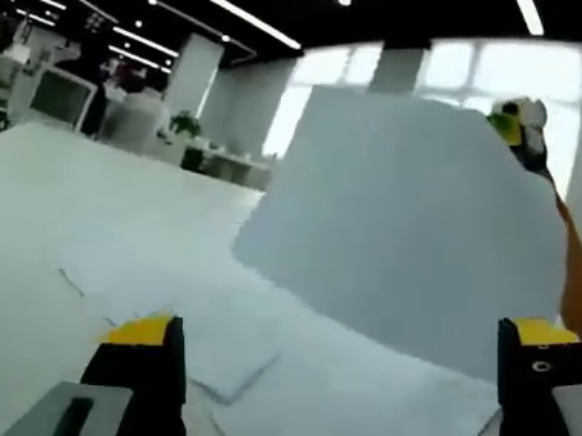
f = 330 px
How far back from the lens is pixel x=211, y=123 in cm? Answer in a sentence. The camera sees pixel x=211, y=123 at a depth of 643.2cm.
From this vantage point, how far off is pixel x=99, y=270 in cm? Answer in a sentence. The z-distance from the camera to pixel x=99, y=270 is 23.4cm.
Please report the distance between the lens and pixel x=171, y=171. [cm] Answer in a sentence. In camera coordinates, pixel x=171, y=171 has a depth of 89.8cm.
